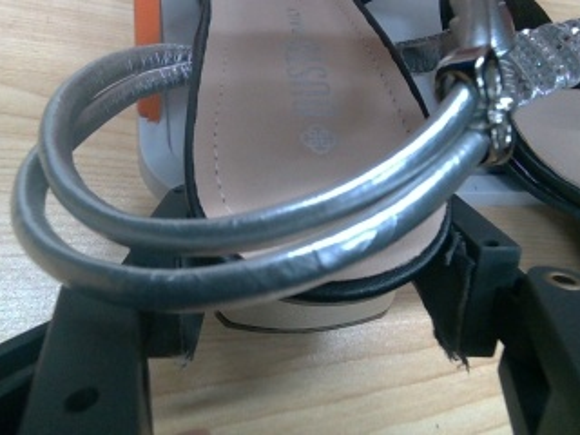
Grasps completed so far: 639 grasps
### Roughly how far is the spot at [492, 211] from the spot at [294, 361] in the actual scene in meters? Digits only.
0.119

### Ranking the spot at [492, 211] and the spot at [211, 160] by distance from the camera, which comes out farther?
spot at [492, 211]

### Which lies at the greater depth: the spot at [294, 361] or the looped silver ankle strap at [261, 240]?
spot at [294, 361]

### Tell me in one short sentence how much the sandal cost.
I can't tell the sandal's price from this photo.

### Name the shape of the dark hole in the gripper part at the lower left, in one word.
Oval

### Give me the depth of the spot at [8, 303]. I need it in meters. Digits only.
0.107

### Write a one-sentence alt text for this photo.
A sandal with a shiny silver strap sits between black gripper jaws above a light wood-grain surface.

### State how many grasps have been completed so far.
639 grasps

